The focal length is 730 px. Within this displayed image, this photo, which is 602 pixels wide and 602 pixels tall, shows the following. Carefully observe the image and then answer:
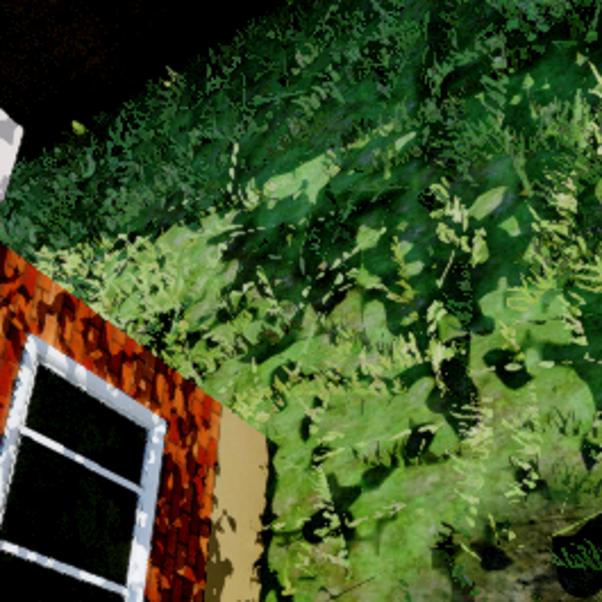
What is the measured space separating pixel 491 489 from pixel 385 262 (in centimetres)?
259

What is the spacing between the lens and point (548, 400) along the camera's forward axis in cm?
572

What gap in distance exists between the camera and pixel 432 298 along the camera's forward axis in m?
6.80

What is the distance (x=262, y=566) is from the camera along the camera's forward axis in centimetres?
610

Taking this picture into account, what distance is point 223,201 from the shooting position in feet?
30.4

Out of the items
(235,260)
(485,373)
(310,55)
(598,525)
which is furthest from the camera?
(310,55)

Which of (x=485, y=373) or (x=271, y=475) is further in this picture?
(x=271, y=475)

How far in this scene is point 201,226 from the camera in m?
9.26

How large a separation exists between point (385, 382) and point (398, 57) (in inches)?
162

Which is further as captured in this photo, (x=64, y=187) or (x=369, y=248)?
(x=64, y=187)

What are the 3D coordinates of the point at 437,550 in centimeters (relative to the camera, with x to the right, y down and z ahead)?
(101, 190, 545)

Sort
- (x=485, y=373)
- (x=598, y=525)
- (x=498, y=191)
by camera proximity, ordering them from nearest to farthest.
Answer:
1. (x=598, y=525)
2. (x=485, y=373)
3. (x=498, y=191)

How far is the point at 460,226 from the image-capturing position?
7.10 metres

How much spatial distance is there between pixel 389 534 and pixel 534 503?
1.10 metres

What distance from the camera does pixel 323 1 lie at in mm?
10412

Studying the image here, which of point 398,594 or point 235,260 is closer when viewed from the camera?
point 398,594

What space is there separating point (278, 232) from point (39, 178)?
552cm

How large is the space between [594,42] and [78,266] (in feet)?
21.4

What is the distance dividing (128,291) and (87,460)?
4843 mm

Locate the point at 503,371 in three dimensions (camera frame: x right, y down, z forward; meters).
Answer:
(1.56, 0.60, 6.04)

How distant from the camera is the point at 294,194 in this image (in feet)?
28.3

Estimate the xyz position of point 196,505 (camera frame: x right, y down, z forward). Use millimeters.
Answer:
(-838, 1640, 5570)

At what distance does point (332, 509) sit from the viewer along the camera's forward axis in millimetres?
6058
